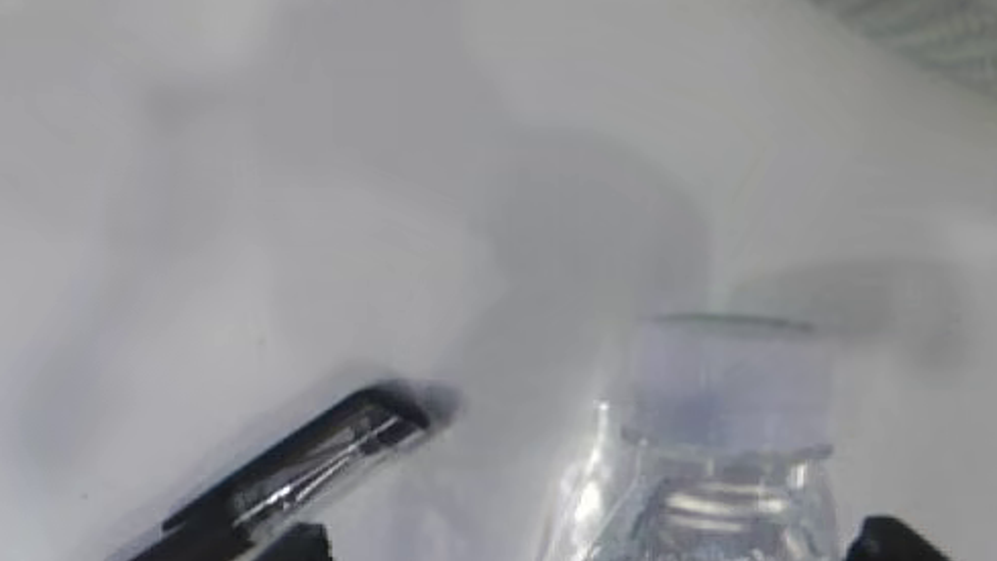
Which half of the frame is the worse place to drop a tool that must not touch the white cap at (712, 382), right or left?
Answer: right
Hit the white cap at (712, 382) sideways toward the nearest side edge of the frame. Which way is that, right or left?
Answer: right
